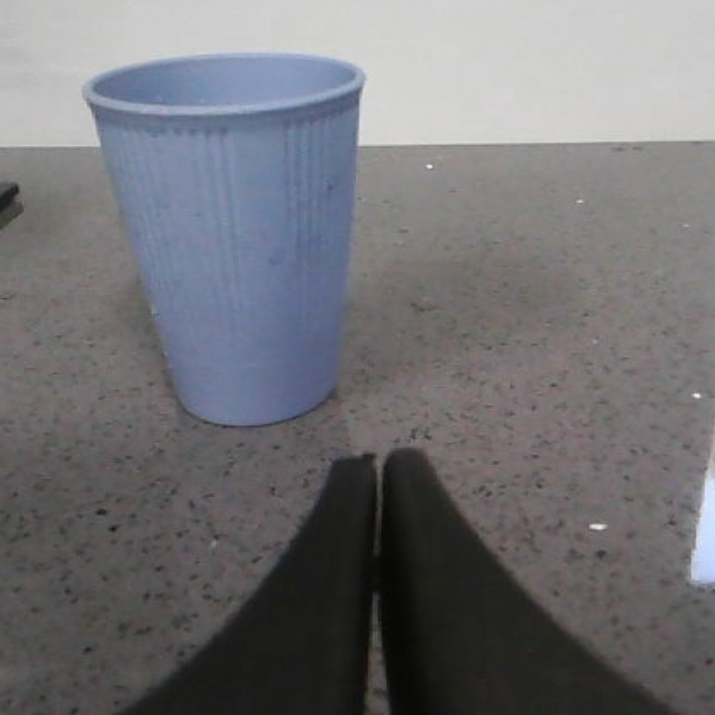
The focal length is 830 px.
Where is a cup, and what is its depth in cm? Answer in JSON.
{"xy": [239, 232], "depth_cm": 23.3}
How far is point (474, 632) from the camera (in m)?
0.07
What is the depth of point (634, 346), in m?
0.32
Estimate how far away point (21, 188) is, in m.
0.50
